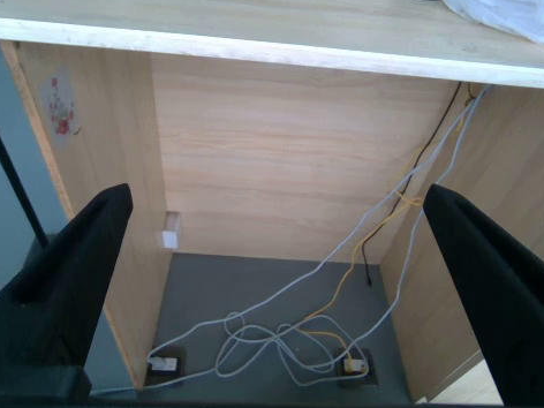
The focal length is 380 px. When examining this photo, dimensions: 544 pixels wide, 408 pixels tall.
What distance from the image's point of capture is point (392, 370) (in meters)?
1.127

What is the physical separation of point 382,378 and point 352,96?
2.572 feet

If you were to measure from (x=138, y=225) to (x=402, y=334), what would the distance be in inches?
32.12

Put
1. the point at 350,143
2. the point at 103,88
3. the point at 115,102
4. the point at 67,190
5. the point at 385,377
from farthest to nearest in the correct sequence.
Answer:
the point at 385,377 → the point at 350,143 → the point at 115,102 → the point at 103,88 → the point at 67,190

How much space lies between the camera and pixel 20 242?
119.1cm

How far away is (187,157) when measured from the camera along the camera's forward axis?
1.018 m

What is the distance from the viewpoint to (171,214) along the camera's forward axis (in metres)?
1.140

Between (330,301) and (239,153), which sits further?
(330,301)

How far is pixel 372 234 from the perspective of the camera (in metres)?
1.236

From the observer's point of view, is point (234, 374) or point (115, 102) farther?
point (234, 374)

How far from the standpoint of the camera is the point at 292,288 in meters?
1.246

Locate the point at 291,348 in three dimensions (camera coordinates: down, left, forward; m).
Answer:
(0.424, -0.054, 1.126)

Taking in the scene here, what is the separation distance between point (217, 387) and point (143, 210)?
534mm

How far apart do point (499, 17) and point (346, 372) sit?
962 millimetres

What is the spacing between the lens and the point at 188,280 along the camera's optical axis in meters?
1.219

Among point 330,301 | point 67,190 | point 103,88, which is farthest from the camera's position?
point 330,301

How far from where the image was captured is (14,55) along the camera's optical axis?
0.354 m

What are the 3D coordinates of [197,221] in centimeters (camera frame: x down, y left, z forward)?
(5.8, 23.2, 119.1)

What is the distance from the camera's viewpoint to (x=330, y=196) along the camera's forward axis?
1.134 m

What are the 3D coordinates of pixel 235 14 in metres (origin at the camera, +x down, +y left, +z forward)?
(-0.182, 0.035, 0.373)

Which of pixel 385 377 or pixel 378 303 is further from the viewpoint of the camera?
pixel 378 303

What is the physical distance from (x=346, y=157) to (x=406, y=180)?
187 millimetres

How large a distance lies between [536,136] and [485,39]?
1.366ft
